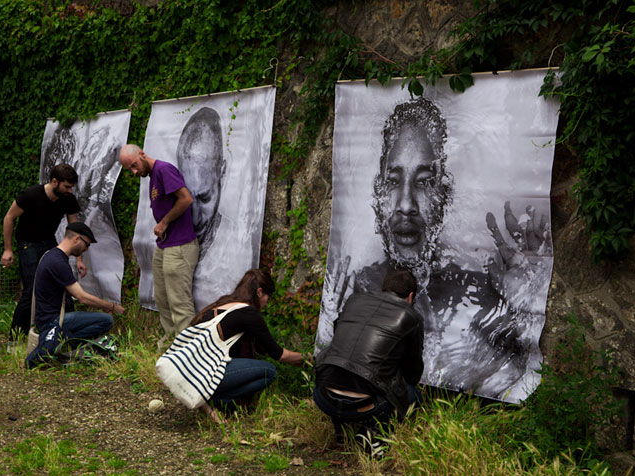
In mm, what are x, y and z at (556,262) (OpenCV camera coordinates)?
(1458, 149, 4074)

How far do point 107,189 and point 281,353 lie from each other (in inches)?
149

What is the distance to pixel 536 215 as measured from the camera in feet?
13.4

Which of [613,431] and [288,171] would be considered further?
[288,171]

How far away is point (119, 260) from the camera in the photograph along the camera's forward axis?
736 cm

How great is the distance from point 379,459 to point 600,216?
1883mm

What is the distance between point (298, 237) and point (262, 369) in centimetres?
132

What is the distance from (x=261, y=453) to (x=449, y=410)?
118 centimetres

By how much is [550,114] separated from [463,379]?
177 centimetres

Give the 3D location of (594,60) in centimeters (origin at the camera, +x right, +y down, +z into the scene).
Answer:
(154, -99, 371)

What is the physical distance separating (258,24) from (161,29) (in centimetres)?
148

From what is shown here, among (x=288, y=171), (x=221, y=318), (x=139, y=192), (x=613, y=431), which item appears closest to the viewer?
(x=613, y=431)

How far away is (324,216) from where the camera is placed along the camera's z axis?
5414mm

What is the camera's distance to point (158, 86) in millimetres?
6954

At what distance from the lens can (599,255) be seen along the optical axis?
3.79 meters

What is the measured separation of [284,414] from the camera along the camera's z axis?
4.56 metres

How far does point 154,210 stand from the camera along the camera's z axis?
20.2 feet

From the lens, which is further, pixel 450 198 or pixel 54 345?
pixel 54 345

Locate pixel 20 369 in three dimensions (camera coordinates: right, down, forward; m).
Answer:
(-2.62, 1.16, 5.91)

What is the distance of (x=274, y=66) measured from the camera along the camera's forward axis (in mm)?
5764

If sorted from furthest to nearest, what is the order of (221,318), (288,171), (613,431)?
1. (288,171)
2. (221,318)
3. (613,431)

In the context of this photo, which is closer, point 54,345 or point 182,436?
point 182,436

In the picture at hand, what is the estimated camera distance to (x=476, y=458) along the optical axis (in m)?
3.47
